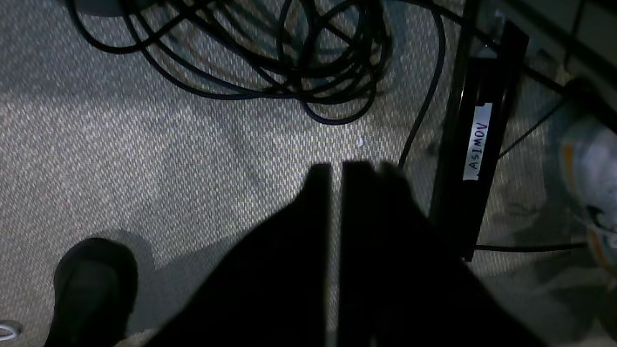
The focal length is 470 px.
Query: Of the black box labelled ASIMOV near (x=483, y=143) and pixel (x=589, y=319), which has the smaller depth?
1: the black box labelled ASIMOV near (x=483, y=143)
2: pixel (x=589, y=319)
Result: 1
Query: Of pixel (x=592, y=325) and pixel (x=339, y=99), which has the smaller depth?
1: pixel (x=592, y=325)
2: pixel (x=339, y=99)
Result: 2
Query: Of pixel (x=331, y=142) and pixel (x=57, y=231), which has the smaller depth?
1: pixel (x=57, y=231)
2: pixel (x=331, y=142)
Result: 2
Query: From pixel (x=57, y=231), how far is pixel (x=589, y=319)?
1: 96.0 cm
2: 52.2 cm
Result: 1
